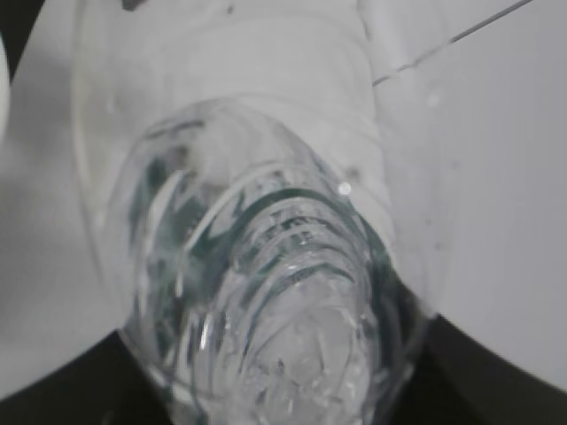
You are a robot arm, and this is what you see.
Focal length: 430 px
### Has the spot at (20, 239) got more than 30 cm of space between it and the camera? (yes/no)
no

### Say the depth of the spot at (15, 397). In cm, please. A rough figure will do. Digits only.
6

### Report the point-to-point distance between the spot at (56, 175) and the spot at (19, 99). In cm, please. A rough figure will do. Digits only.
4

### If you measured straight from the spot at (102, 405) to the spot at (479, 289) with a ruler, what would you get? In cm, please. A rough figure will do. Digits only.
43

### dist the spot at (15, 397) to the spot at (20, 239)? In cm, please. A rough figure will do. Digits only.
18

